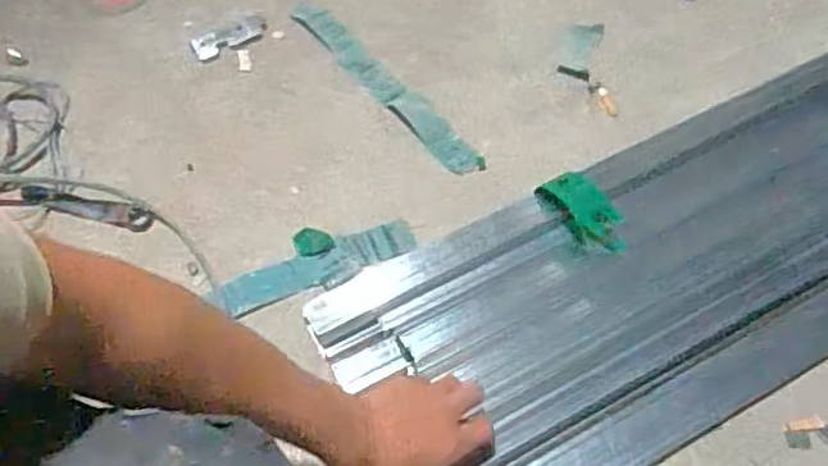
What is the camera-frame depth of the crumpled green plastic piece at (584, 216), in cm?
75.7
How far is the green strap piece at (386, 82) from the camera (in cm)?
87.5
